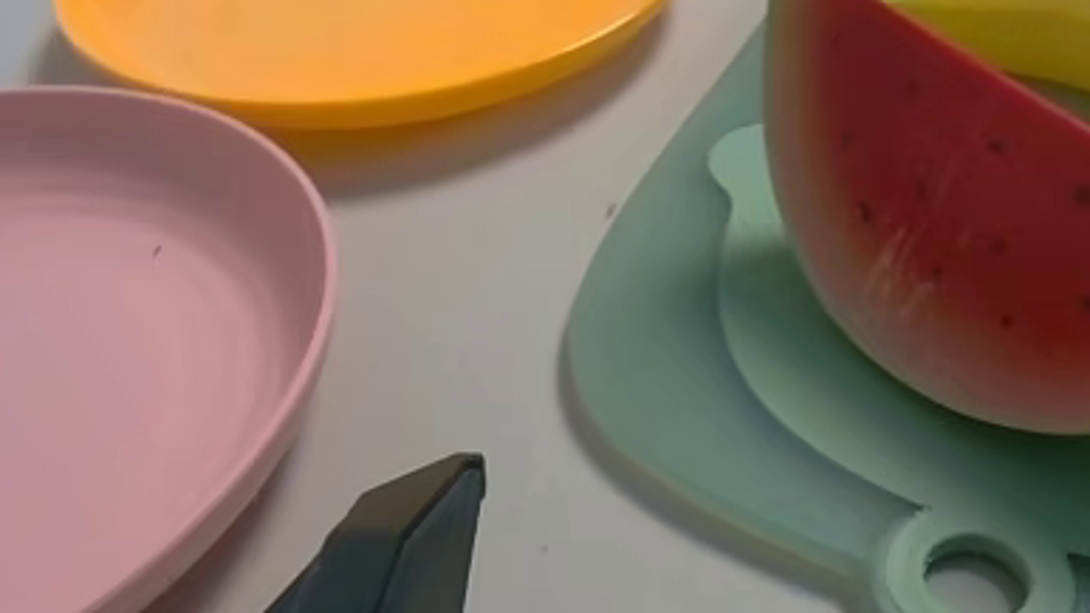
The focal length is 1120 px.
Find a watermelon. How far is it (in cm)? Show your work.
Position in the image: (1023, 266)
Opposite edges: (914, 385), (1074, 116)
Apparent size = √((1074 − 914)² + (385 − 116)²) = 313 px
Real size ≈ 6.2 cm
Depth = focal length × real size / apparent size = 1120 × 6.2 / 313 = 22.2 cm
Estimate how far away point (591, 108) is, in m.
0.33
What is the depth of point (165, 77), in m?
0.33
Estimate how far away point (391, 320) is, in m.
0.27
